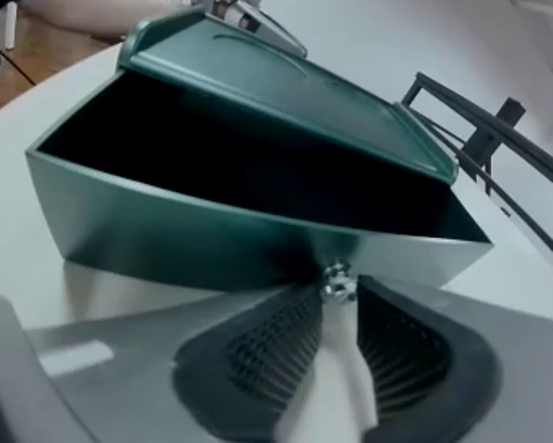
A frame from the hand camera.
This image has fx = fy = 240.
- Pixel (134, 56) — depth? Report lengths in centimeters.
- 10cm
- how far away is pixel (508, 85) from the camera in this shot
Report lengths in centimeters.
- 169cm
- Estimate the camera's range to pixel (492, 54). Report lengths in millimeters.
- 1488mm
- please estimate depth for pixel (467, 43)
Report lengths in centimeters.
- 147cm
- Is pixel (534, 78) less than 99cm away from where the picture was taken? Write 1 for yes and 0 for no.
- 0
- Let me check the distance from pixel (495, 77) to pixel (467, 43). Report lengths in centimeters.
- 61cm
